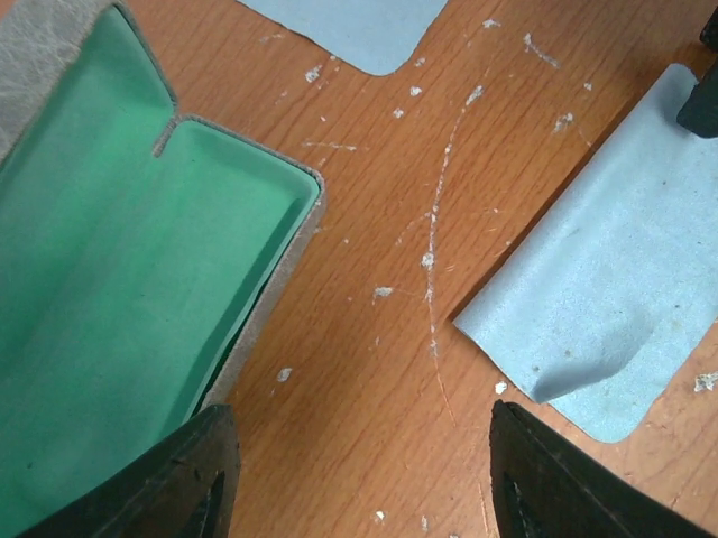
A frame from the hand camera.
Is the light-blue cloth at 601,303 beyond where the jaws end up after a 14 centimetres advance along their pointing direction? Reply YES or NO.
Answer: NO
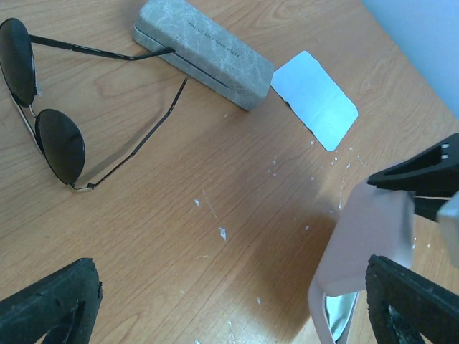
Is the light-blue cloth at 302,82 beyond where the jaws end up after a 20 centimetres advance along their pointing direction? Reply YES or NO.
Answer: YES
